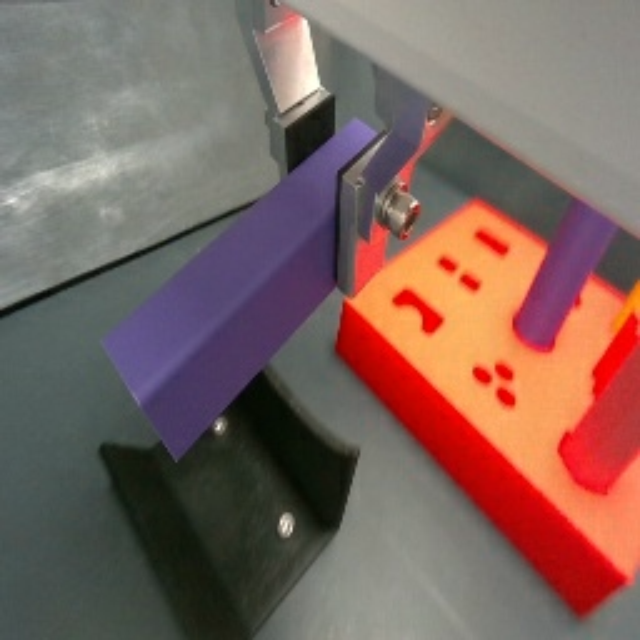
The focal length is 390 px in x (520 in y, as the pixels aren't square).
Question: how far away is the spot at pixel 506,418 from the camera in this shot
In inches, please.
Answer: 10.8 inches

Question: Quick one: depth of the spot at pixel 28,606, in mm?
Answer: 221 millimetres

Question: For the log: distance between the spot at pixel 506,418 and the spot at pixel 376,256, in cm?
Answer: 17.4 centimetres

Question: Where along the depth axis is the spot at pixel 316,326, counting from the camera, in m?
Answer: 0.377 metres

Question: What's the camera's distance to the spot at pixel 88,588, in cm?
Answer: 22.9 centimetres

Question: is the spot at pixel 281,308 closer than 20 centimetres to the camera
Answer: yes

